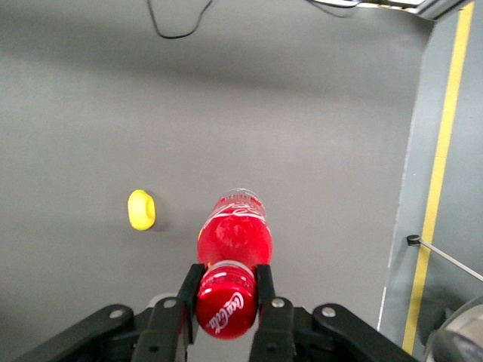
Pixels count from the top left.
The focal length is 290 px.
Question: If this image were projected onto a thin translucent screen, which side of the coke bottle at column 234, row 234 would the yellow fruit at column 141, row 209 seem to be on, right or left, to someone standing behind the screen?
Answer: right

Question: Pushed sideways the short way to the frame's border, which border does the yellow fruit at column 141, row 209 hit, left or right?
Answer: left

